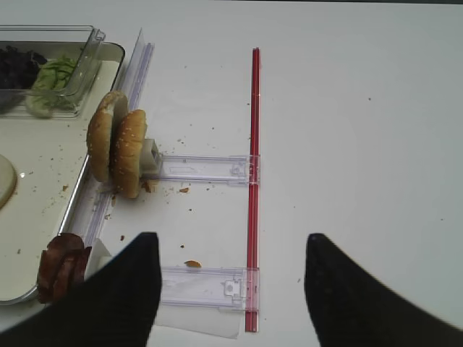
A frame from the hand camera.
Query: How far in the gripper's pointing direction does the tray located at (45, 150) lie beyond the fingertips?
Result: About 30.5 cm
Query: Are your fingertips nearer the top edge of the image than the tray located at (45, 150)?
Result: No
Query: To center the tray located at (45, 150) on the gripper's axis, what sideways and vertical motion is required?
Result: Left by 22.3 cm, down by 6.9 cm
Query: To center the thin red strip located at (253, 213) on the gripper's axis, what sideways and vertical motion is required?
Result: Right by 2.3 cm, down by 11.6 cm
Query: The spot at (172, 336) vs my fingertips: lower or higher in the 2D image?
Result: Lower
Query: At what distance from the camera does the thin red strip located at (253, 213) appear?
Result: About 37.8 cm
